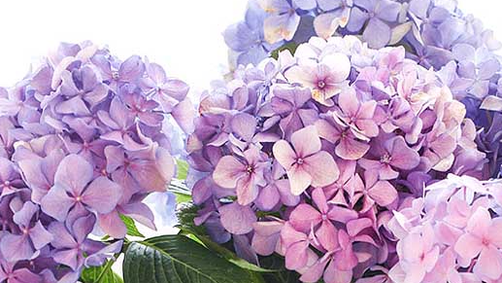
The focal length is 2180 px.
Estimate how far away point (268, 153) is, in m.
1.120
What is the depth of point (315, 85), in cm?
111.4
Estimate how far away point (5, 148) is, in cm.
110.1
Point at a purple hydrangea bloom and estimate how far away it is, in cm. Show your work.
Pixel: (324, 158)
Edges: (193, 200), (463, 111)
Size in pixels = sqrt((463 - 193)^2 + (200 - 111)^2) = 284 px
Physical size ≈ 14.5 cm
Depth = focal length * physical size / size in pixels = 2180 * 14.5 / 284 = 111.3 cm
